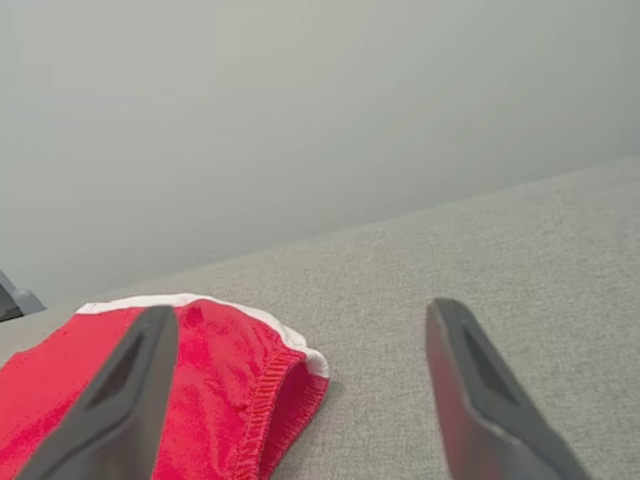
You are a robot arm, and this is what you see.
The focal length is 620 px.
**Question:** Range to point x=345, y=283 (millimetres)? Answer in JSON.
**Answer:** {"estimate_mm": 392}

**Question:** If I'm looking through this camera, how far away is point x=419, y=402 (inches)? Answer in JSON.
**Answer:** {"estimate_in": 11.1}

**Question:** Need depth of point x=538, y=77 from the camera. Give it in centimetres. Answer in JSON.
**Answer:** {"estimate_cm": 61.4}

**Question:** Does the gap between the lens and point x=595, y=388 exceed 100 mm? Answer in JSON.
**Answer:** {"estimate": true}

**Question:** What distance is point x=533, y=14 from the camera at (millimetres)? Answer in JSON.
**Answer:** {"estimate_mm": 582}

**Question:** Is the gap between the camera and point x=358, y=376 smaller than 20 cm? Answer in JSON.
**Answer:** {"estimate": false}

